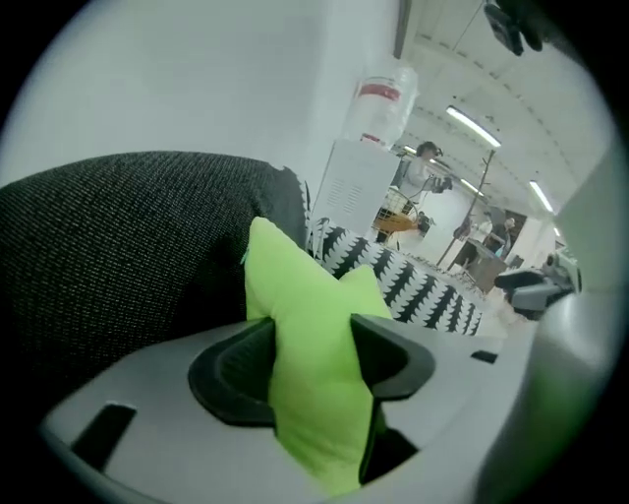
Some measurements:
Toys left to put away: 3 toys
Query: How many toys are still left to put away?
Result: There are 3 toys left to put away.
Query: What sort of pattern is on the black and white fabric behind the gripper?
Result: jagged, leaf-like stripes
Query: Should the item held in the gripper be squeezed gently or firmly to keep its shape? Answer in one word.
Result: gently
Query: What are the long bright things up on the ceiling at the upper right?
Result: strip lights
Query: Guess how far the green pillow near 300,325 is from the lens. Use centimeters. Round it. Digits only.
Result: 10
